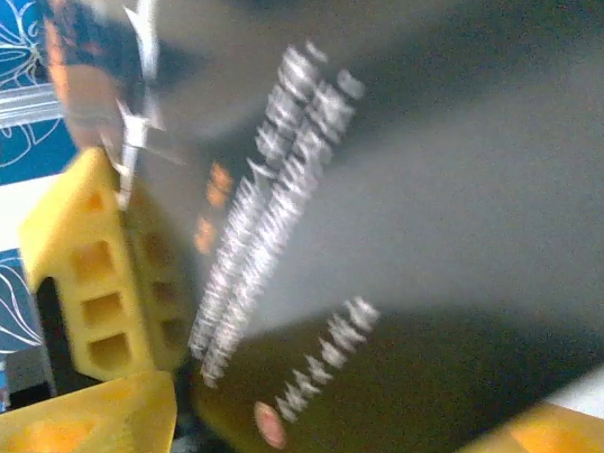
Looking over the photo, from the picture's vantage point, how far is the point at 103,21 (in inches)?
3.52

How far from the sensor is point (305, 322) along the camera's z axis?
61mm

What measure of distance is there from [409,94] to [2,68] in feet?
2.643

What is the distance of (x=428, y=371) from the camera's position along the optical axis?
0.047 meters

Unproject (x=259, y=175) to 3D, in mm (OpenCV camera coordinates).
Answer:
(-6, -7, 61)

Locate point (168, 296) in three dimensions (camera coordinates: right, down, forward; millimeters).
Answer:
(-31, 16, 101)

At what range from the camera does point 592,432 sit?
6.7 cm

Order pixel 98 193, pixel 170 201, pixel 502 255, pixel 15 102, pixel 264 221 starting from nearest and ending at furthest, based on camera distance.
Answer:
pixel 502 255
pixel 264 221
pixel 170 201
pixel 98 193
pixel 15 102

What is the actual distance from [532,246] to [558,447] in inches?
2.08

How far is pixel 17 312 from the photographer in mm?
641

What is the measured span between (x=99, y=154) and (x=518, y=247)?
10.1cm

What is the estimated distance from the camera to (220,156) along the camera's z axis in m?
0.068

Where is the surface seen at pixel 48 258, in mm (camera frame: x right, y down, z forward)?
(-58, 7, 100)

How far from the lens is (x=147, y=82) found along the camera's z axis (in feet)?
0.263

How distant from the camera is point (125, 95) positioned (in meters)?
0.090

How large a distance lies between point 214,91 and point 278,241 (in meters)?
0.024

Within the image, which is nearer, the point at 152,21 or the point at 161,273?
the point at 152,21

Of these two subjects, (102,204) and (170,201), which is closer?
(170,201)

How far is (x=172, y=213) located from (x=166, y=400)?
0.038 metres

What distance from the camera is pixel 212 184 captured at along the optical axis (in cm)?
7.1

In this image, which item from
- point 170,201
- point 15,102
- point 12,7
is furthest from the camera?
point 15,102

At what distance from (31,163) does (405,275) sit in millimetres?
822
